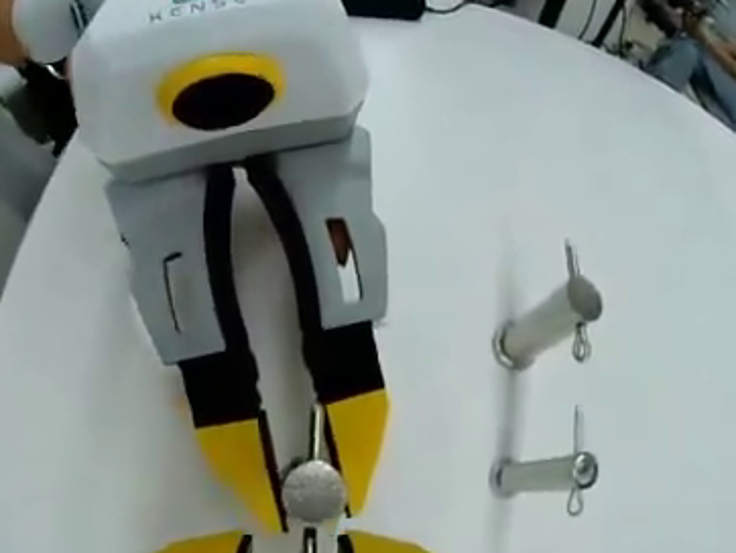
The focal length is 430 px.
How much greater is the camera distance to the spot at (x=590, y=411) than to the spot at (x=190, y=265), in cm? Roughly is fine. Answer: It's 8 cm deeper.
How much greater is the camera distance to the spot at (x=86, y=196) than to the spot at (x=135, y=33), in cm? Roughly is fine. Answer: It's 15 cm deeper.
How much greater is the camera distance to the spot at (x=283, y=470) than to the spot at (x=220, y=135), in cm? Roughly is fine. Answer: It's 6 cm deeper.
If I'm looking through this camera, how far away is the spot at (x=438, y=133), in cm? Roughly is fine. Answer: The depth is 28 cm.
What is the true 3D distance from the spot at (x=190, y=265) to the spot at (x=438, y=133), in cm? Roughly is fine. Answer: Around 21 cm.
